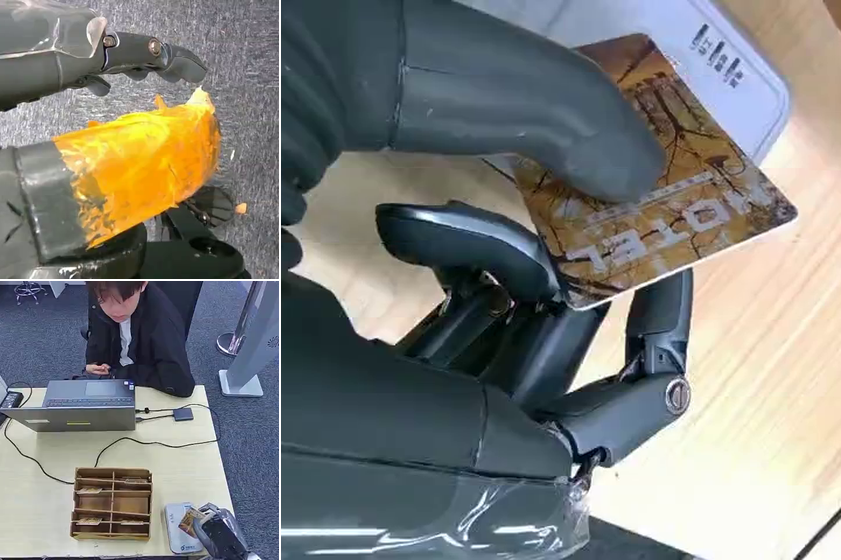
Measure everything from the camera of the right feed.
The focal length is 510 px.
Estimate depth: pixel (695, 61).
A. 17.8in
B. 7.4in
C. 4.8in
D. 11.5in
B

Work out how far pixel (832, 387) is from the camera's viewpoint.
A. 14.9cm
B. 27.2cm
B

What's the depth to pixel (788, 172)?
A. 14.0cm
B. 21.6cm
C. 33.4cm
B

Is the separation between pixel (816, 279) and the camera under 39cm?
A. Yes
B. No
A

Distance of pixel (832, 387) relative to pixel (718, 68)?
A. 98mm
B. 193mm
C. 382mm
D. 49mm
B

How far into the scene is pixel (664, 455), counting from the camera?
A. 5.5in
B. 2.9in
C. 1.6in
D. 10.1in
D

